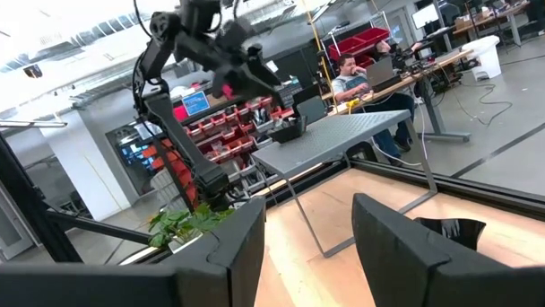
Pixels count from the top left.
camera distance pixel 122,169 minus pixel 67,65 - 0.88 m
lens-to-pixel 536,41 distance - 4.19 m
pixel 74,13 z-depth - 3.02 m
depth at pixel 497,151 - 2.08 m
